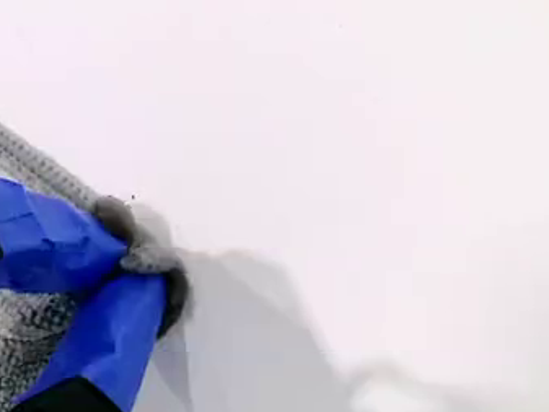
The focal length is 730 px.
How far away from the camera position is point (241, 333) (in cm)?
14.5

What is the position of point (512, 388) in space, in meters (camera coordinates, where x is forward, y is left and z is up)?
(0.136, -0.042, -0.032)

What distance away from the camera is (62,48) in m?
0.148

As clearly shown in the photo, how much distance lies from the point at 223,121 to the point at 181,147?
1.0 cm

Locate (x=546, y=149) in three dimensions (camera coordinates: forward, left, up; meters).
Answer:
(0.131, -0.046, 0.010)

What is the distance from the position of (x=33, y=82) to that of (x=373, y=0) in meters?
0.071

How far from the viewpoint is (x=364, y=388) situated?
0.141m

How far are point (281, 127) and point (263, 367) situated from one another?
0.047 metres

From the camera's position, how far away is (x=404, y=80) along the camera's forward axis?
13.5 centimetres

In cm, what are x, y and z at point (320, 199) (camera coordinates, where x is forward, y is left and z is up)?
(14.0, -0.9, 0.1)

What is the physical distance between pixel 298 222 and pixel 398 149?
0.90 inches

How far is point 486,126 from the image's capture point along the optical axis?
13.2 cm

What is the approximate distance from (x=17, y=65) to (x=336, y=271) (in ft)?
0.258

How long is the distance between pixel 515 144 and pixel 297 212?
40mm

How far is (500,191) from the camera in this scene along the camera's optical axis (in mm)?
133

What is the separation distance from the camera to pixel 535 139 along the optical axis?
0.131m

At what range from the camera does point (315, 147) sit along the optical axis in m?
0.139

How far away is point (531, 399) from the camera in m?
0.135
